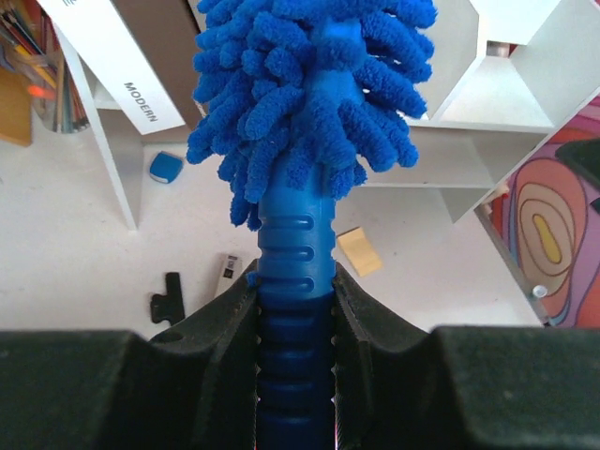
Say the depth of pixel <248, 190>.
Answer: 10.8 cm
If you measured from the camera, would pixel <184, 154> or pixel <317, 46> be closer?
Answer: Pixel <317, 46>
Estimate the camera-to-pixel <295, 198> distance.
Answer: 10.6 cm
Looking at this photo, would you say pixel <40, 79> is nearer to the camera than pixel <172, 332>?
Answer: No
